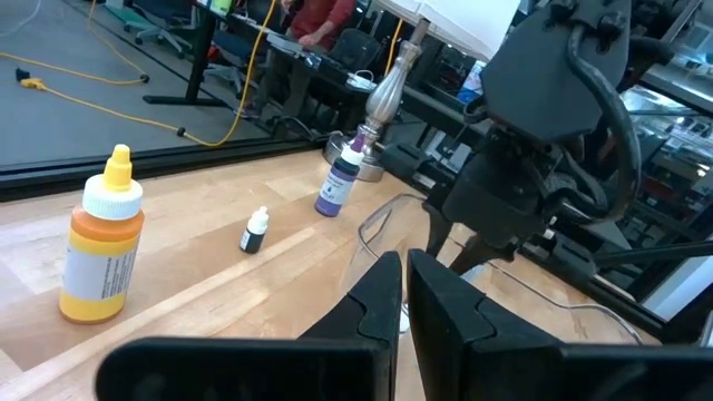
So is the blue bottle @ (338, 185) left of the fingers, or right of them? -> Left.
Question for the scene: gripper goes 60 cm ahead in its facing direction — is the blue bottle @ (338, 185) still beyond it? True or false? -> False.
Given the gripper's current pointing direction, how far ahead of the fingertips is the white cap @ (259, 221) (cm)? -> 22.7 cm.
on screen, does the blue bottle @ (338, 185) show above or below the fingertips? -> Above.
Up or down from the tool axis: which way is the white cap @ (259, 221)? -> Down.
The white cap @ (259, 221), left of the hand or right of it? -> Left.
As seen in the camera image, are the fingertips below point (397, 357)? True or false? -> False.
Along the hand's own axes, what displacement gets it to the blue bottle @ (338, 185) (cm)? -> Left 4.0 cm / down 8.4 cm / forward 36.1 cm.
